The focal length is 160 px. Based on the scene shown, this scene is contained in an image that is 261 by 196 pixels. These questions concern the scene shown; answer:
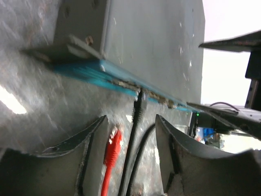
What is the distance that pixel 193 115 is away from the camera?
0.605m

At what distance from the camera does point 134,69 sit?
0.114 m

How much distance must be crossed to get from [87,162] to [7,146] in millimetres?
45

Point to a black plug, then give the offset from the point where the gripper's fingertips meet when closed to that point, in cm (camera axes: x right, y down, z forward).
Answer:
(140, 102), offset (1.0, -1.5, 0.6)

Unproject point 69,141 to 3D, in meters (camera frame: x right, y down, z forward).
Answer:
(-0.034, 0.023, 0.085)

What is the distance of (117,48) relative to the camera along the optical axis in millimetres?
95

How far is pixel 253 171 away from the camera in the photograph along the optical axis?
33 millimetres

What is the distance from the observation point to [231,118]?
206mm

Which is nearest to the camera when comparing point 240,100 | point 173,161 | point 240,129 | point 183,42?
point 173,161

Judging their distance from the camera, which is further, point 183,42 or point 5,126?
point 183,42

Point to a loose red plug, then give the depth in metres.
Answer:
(114, 143), 0.157 metres

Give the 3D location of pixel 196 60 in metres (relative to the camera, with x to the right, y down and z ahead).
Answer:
(0.144, -0.086, 0.363)

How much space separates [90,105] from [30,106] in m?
0.051

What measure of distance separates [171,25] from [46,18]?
0.460 feet

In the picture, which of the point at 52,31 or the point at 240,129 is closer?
the point at 52,31

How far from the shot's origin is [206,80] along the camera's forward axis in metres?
0.814

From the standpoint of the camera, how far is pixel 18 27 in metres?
0.087

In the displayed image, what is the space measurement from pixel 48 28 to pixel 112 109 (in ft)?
0.304

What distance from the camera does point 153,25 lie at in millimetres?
141
